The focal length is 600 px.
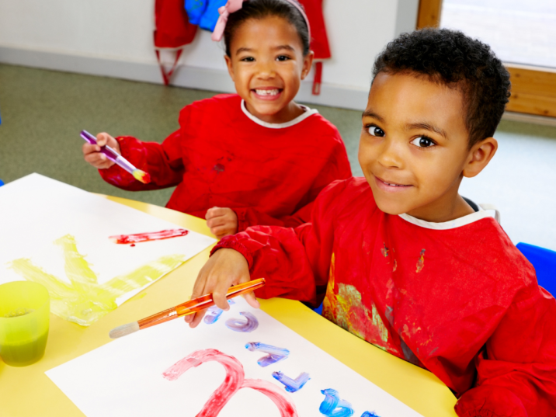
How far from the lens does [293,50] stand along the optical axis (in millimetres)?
1259

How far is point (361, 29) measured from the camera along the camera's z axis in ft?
10.2

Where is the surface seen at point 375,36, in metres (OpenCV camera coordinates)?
(0.51, -0.90, 3.12)

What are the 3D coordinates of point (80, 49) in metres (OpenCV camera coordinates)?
(-1.22, -0.98, 3.68)

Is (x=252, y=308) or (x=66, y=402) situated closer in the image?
(x=66, y=402)

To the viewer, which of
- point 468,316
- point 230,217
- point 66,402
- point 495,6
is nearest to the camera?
point 66,402

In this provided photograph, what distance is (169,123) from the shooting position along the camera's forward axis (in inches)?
120

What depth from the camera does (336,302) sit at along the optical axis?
0.93 meters

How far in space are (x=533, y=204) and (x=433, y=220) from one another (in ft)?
5.72

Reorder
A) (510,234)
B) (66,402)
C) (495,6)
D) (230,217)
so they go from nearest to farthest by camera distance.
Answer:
(66,402)
(230,217)
(510,234)
(495,6)

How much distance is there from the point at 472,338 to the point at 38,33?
11.9 feet

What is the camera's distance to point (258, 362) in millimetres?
728

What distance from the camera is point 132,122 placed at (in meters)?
3.05

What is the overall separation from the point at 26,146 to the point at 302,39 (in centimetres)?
192

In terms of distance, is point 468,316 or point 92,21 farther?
point 92,21

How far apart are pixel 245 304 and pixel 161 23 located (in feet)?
9.04

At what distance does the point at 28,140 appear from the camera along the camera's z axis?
2.82 meters

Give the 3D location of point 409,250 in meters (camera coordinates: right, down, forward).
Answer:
(0.19, 0.06, 0.84)

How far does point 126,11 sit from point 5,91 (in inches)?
32.4

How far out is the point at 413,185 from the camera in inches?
31.2

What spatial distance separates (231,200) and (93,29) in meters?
2.69

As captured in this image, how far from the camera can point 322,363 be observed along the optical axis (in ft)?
2.40

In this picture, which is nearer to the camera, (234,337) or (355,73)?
(234,337)
